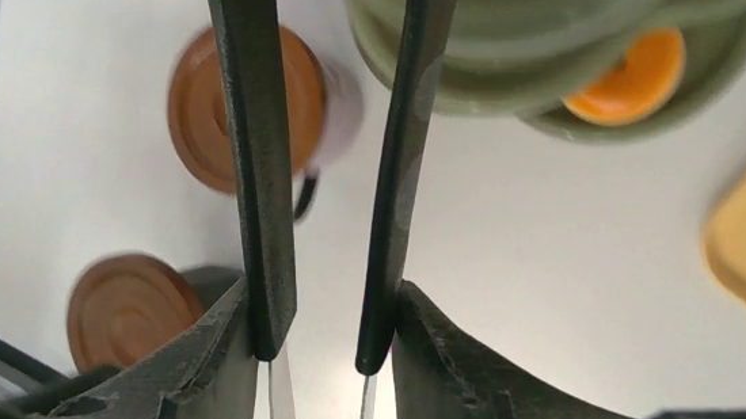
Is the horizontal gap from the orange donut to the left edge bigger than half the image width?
yes

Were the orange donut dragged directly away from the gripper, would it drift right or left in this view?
right

